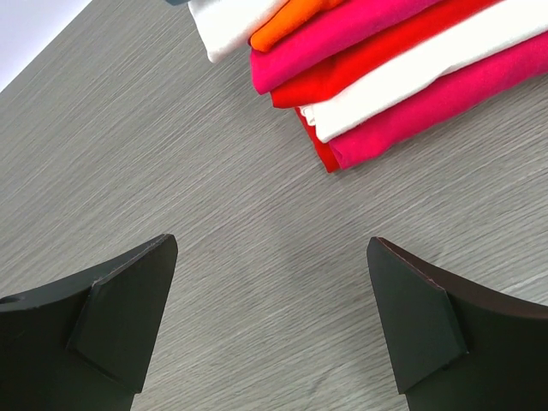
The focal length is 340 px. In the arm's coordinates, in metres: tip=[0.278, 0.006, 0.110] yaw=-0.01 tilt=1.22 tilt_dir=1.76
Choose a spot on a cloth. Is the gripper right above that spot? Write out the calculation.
Cloth: at (317, 85)
Going straight down, the gripper lands at: (334, 268)
Error right in the picture: about 0.017 m (measured parallel to the ground, though from here the point appears left of the landing spot)
Error up in the picture: about 0.093 m
Picture right, in the arm's axes = (cos(yaw), sin(yaw)) = (cos(-0.01), sin(-0.01)) = (1.000, -0.010)
Picture up, in the arm's axes = (-sin(yaw), cos(yaw)) = (0.010, 1.000)
Move = error right * picture right + error up * picture up = 0.017 * (1.000, -0.010) + 0.093 * (0.010, 1.000) = (0.018, 0.093) m
Goal = tip + move = (0.278, 0.006) + (0.018, 0.093) = (0.296, 0.099) m
Distance to move = sqrt(0.018^2 + 0.093^2) = 0.095 m
Lined up (within 0.02 m)? 0.095 >= 0.02, so no
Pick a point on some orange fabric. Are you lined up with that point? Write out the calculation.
Orange fabric: at (276, 32)
Going straight down, the gripper lands at: (334, 268)
Error right in the picture: about 0.009 m (measured parallel to the ground, though from here the point appears left of the landing spot)
Error up in the picture: about 0.106 m
Picture right, in the arm's axes = (cos(yaw), sin(yaw)) = (cos(-0.01), sin(-0.01)) = (1.000, -0.010)
Picture up, in the arm's axes = (-sin(yaw), cos(yaw)) = (0.010, 1.000)
Move = error right * picture right + error up * picture up = 0.009 * (1.000, -0.010) + 0.106 * (0.010, 1.000) = (0.010, 0.106) m
Goal = tip + move = (0.278, 0.006) + (0.010, 0.106) = (0.288, 0.112) m
Distance to move = sqrt(0.010^2 + 0.106^2) = 0.106 m
Lined up (within 0.02 m)? 0.106 >= 0.02, so no
